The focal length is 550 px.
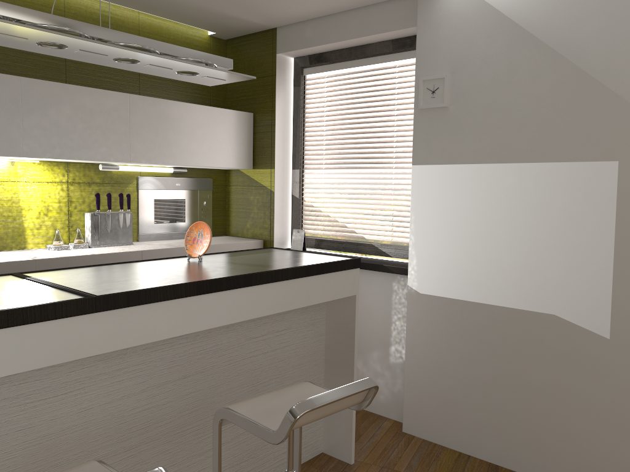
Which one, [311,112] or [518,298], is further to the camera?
[311,112]

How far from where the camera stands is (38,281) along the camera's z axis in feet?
6.60

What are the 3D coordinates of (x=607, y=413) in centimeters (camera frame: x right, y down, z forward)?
(141, 86, 262)

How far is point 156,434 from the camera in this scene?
88.1 inches

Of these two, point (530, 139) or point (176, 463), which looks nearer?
point (176, 463)

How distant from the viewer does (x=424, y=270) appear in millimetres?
3220

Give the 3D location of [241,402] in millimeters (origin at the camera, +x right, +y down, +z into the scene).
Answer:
(-259, 588, 1920)

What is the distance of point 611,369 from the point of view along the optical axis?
2598 mm

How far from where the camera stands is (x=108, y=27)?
3.63 meters

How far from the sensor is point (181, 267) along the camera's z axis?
8.04ft

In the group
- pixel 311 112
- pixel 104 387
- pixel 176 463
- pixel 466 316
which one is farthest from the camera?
pixel 311 112

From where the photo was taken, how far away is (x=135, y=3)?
355cm

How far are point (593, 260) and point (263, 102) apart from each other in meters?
2.58

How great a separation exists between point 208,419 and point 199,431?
0.21ft

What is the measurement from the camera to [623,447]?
2.58 m

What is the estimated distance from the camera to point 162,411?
225 centimetres

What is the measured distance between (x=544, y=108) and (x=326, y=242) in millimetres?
1824

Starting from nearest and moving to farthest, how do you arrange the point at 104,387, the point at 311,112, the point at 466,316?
1. the point at 104,387
2. the point at 466,316
3. the point at 311,112

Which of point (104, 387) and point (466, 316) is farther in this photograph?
point (466, 316)

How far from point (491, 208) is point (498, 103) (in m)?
0.56

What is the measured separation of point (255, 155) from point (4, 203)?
1.77 meters

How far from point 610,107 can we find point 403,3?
1.42 meters

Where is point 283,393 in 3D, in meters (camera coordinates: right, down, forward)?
(-0.11, 0.58, 2.02)
